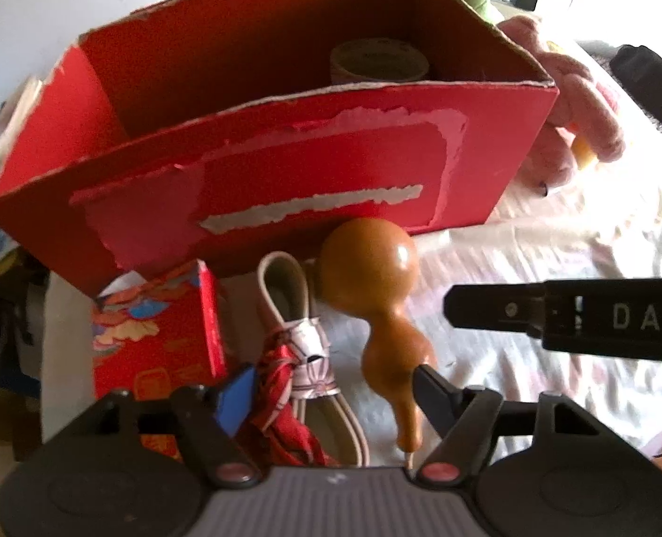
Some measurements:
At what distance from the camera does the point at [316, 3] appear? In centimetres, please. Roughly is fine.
23 cm

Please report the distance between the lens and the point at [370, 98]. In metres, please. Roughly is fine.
0.12 m

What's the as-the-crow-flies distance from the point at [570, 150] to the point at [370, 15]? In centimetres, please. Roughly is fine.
21 cm

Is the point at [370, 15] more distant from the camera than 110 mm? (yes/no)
Yes

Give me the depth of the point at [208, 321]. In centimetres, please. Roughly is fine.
16 cm

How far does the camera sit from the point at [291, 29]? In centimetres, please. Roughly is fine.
25 cm

